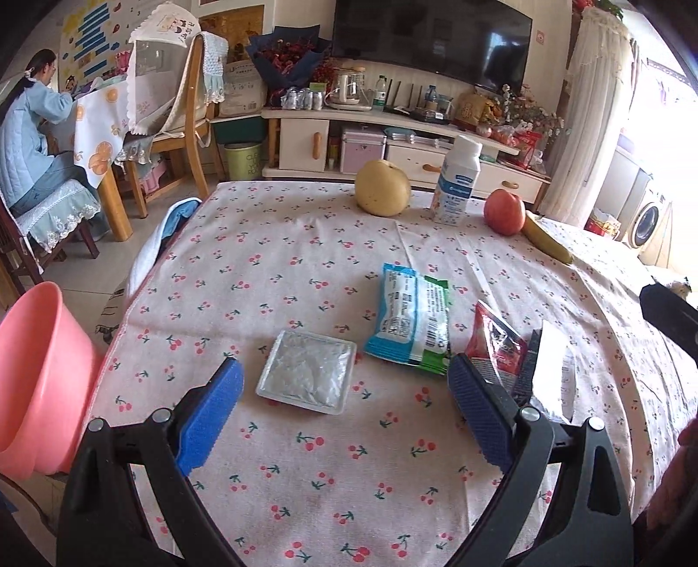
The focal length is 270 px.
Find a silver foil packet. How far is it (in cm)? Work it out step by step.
Position in the image: (308, 375)
Opposite edges: (267, 358), (351, 381)
Apparent size = sqrt((351 - 267)**2 + (381 - 358)**2) = 87 px
Physical size ~ 6.5 cm
Depth = focal length * physical size / apparent size = 270 * 6.5 / 87 = 20.2 cm
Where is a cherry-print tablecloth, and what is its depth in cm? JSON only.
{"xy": [306, 262], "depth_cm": 28.8}
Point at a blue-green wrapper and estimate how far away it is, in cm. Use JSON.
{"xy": [412, 321], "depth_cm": 21.1}
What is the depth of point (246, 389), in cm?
17.9
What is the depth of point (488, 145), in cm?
120.2
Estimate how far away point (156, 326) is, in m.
0.204
